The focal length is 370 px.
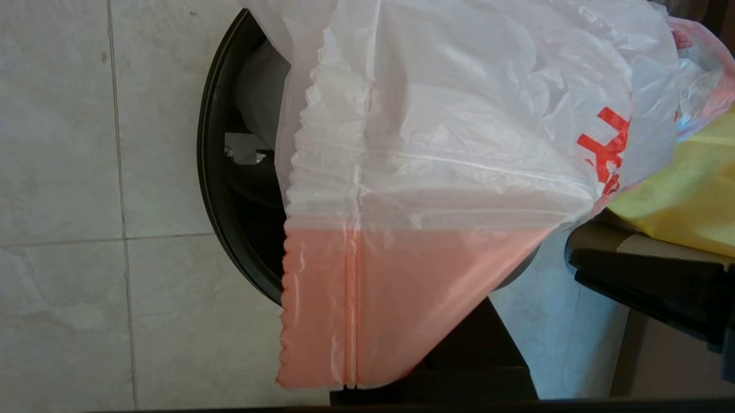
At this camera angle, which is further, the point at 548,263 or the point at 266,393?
the point at 548,263

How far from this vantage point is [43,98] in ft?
1.234

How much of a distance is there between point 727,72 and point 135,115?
2.381ft

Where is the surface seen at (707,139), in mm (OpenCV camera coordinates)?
(521, -102, 572)

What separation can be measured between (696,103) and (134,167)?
69.3cm

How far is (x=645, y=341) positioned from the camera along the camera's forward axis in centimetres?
102.6

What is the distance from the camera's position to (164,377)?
1.566 feet

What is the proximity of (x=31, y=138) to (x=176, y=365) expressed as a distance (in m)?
0.310

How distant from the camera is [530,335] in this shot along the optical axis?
82.7 cm

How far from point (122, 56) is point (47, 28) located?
6.0cm

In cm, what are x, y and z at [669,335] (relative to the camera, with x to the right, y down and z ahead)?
(80.0, 34.3, 98.1)

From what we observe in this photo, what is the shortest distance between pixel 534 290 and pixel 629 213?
0.234 meters

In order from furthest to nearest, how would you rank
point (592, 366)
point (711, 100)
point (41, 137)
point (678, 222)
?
point (592, 366)
point (678, 222)
point (711, 100)
point (41, 137)

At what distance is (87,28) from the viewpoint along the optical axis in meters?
0.372

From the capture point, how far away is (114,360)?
0.448 m

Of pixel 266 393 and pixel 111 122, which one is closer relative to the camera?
pixel 111 122

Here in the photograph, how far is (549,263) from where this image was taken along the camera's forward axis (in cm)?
79.2

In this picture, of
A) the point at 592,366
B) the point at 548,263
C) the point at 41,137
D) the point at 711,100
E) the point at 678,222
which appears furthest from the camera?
the point at 592,366

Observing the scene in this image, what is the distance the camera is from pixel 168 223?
45.0cm

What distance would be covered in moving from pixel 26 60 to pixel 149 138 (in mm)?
121

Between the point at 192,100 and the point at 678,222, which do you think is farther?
the point at 678,222

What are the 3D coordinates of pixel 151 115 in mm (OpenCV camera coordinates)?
(-247, -104, 426)

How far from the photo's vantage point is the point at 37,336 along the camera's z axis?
0.410 metres
